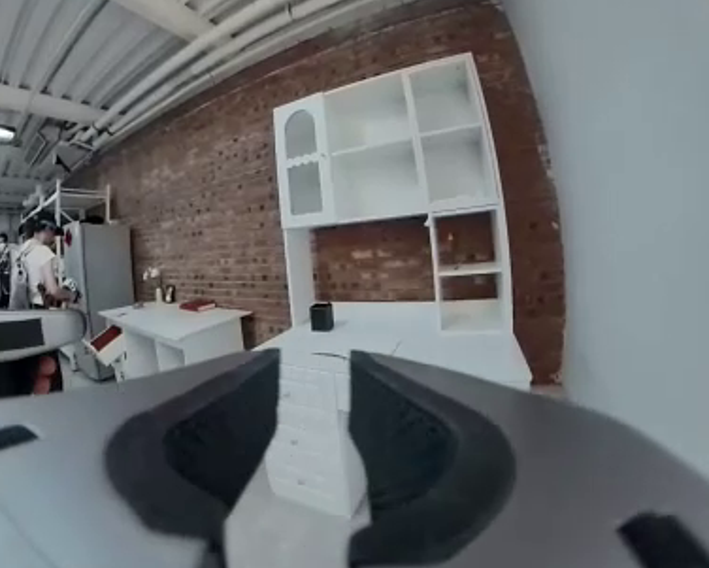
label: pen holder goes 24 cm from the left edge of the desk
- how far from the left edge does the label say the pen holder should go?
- the label says it should go 24 cm from the left edge.
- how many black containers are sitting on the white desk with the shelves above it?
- just one
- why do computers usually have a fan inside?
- the fan moves air over the hot parts so they don't overheat.
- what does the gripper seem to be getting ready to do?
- maybe tidying or moving things at the desk
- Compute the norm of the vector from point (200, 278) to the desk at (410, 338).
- 1.72 m
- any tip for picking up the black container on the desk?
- grip its sides gently and keep it upright
